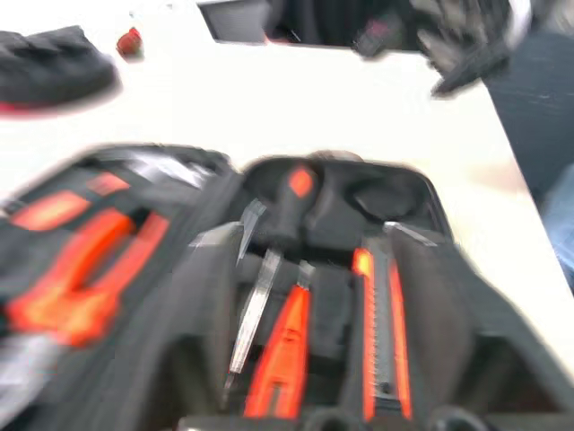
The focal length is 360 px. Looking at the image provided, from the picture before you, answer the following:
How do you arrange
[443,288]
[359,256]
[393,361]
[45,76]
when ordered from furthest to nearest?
[45,76], [359,256], [393,361], [443,288]

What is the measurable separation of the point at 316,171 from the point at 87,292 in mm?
172

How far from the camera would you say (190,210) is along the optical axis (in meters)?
0.231

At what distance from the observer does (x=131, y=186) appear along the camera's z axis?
0.265m

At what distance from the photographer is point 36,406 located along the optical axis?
0.137 meters

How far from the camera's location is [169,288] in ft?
0.229

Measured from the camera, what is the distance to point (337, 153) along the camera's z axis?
339mm

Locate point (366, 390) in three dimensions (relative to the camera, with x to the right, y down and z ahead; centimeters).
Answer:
(3.3, 7.0, 14.3)

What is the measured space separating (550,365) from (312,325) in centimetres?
11.4

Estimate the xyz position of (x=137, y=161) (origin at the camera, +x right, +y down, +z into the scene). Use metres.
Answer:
(-0.123, -0.047, 0.296)

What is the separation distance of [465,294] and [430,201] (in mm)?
175

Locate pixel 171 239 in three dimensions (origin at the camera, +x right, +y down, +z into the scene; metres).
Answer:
(-0.066, 0.013, 0.208)

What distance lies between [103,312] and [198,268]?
0.125 meters

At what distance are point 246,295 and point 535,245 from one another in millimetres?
194

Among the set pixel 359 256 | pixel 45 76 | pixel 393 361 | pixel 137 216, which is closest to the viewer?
pixel 393 361

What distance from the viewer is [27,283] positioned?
188mm

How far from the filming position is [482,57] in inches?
8.96

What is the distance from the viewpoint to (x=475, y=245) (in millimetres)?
236

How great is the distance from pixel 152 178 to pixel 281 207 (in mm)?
110

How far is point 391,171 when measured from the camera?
26.1 centimetres

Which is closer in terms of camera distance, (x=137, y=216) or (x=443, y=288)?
(x=443, y=288)

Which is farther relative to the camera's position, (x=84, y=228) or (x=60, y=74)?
(x=60, y=74)
